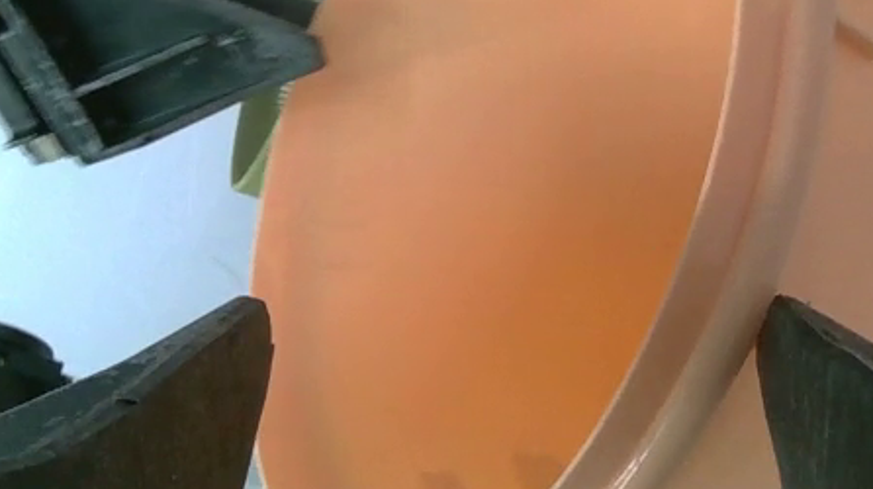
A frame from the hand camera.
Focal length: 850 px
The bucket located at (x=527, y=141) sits 11.7 inches from the camera.
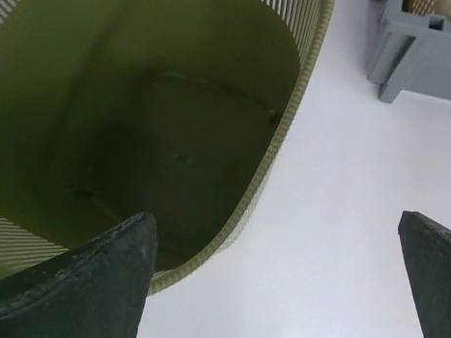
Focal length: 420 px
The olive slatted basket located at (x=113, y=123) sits 18.7 inches from the camera.
